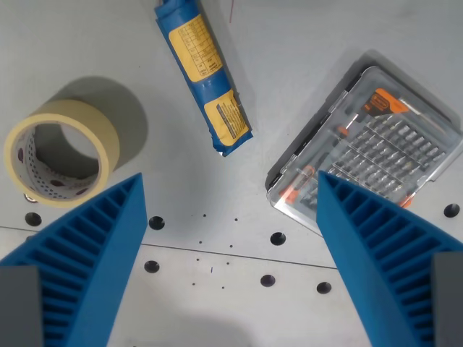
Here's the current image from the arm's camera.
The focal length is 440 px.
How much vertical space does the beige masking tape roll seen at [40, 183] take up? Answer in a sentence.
Its top is 2.1 inches up.

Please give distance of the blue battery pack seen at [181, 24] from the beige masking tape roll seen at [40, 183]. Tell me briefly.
Estimated: 8.2 inches.

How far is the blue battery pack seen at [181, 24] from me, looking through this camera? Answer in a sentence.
It's roughly 14.9 inches from the lens.

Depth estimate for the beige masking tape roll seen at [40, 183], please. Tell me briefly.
17.1 inches, roughly.

